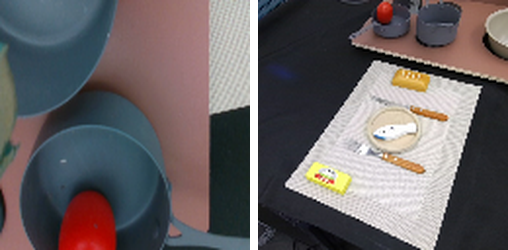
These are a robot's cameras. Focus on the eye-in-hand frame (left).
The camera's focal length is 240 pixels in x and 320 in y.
1. How far is the small grey pot at column 92, row 176 from the tomato at column 90, row 223 (cm)?
In the real scene, the small grey pot at column 92, row 176 and the tomato at column 90, row 223 are separated by 3.3 cm, point to point.
2. Is the tomato at column 90, row 223 nearer the camera than the point at column 77, row 34, or is it the reverse?
For the tomato at column 90, row 223 versus the point at column 77, row 34, closer to the camera is the point at column 77, row 34.
3. How far is the small grey pot at column 92, row 176 from me, looking through this camera (cm)?
The small grey pot at column 92, row 176 sits 22.8 cm from the camera.
4. Tell me how much more distant the point at column 178, row 194 is than the point at column 86, row 117. (Unit: cm)
How much farther the point at column 178, row 194 is than the point at column 86, row 117 from the camera: 6.4 cm.
5. How much is the distance from the point at column 182, row 196 to the point at column 59, row 178 (cm)?
The point at column 182, row 196 and the point at column 59, row 178 are 12.0 cm apart.
6. How far does the point at column 86, row 117 sit from the point at column 26, row 139 (cm)?
Measured point to point, the point at column 26, row 139 and the point at column 86, row 117 are 7.8 cm apart.
7. How far does the point at column 182, row 196 lie from the point of view of this shot (cm)?
The range from the camera to the point at column 182, row 196 is 23.5 cm.
